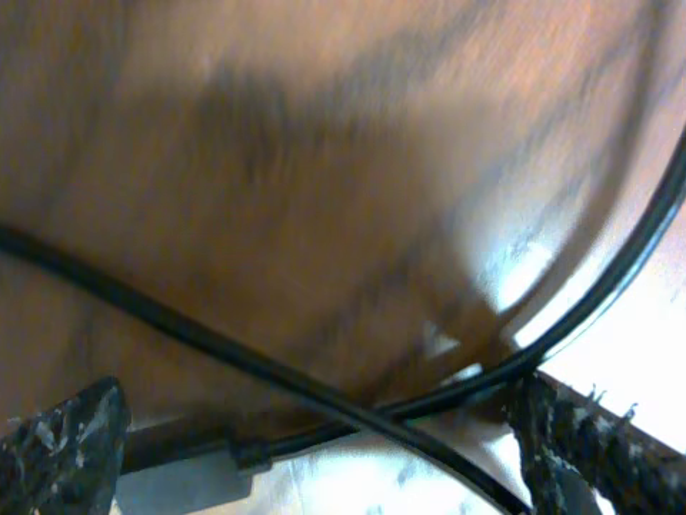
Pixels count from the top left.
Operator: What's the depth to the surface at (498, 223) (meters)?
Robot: 0.093 m.
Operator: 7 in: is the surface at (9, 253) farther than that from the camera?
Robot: No.
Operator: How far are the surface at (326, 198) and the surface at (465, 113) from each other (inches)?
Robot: 1.2 in.
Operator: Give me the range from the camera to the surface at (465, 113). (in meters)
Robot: 0.088 m.
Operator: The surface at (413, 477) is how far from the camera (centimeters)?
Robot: 10.4 cm.
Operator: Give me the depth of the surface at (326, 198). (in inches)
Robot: 3.5 in.
